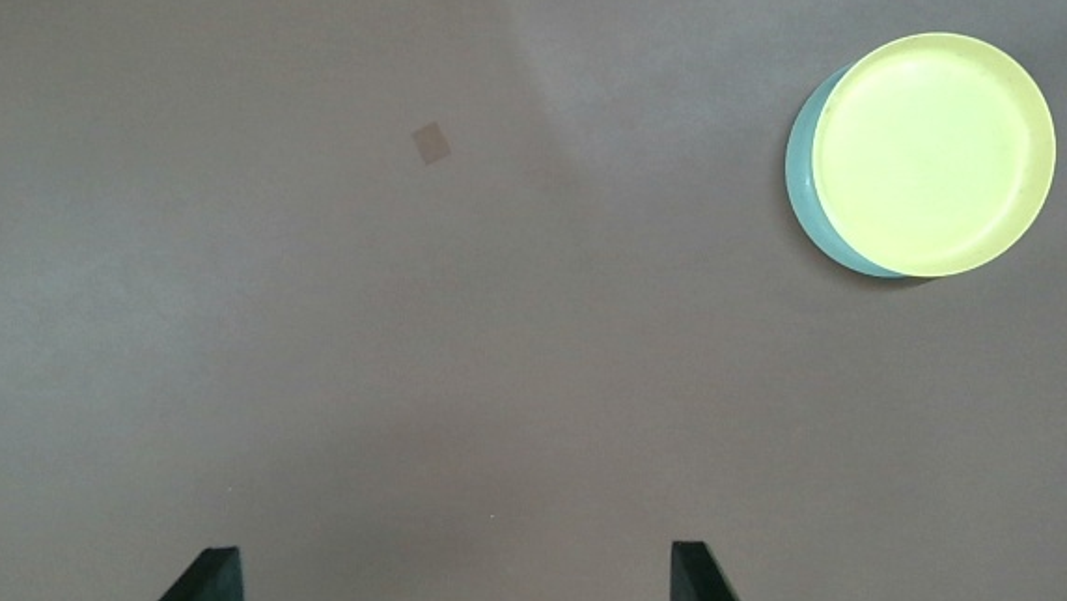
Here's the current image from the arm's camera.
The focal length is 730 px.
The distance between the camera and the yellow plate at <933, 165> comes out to 56.4 centimeters.
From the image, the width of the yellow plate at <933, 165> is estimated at 17.8 centimeters.
